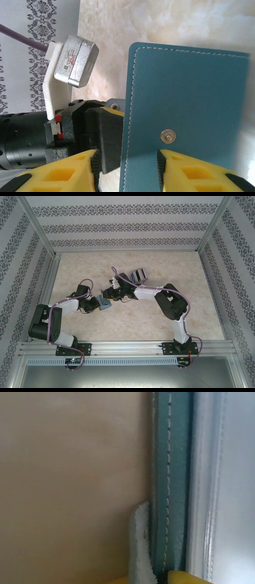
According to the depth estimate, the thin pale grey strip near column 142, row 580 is 6.8 cm from the camera.
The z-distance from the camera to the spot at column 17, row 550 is 6.8 cm.
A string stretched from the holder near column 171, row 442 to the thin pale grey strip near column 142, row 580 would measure 3.3 cm.
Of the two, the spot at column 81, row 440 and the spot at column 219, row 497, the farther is the spot at column 219, row 497.
